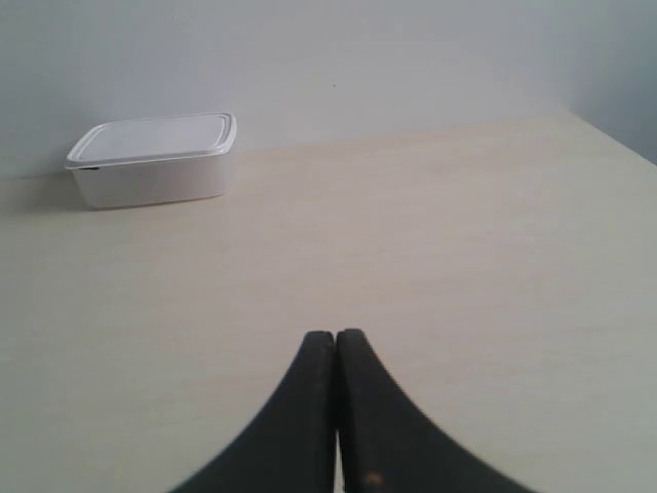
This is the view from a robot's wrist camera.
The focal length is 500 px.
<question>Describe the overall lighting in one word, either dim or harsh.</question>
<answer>Dim</answer>
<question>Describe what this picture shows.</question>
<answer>A pale, lidded rectangular container sits near the back left of a light wood-toned surface, with dark gripper fingers pointing in from the bottom edge.</answer>
<question>Please compare the point at (504, 81) and the point at (52, 45) and say which is nearer to the camera.</question>
<answer>the point at (52, 45)</answer>
<question>I'd like the distance from the camera to the white container located at (153, 159). I need it in cm.</question>
<answer>55.8 cm</answer>
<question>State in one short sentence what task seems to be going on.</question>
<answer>The gripper may be about to approach the lidded container, but no clear task is under way yet.</answer>
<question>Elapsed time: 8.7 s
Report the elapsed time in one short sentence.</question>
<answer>The elapsed time is 8.7 s.</answer>
